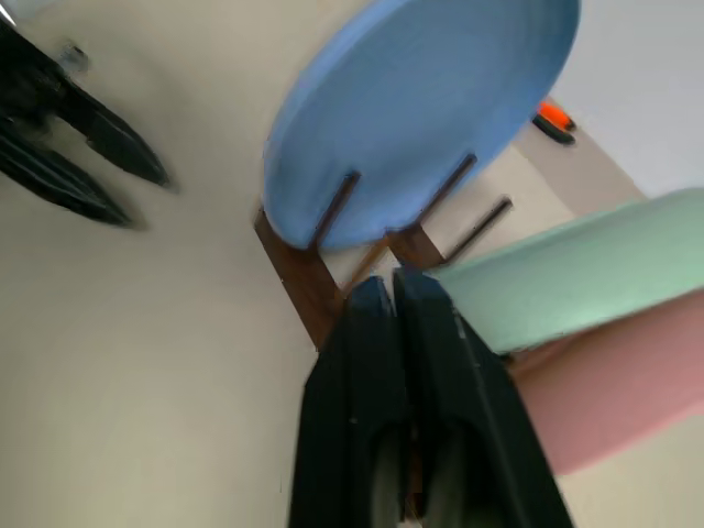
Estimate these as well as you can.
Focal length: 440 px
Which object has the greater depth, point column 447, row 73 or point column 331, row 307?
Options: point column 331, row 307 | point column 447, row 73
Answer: point column 331, row 307
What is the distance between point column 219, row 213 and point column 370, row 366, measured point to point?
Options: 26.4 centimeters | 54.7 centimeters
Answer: 26.4 centimeters
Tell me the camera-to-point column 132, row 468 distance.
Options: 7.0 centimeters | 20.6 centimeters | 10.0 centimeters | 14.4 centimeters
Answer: 20.6 centimeters
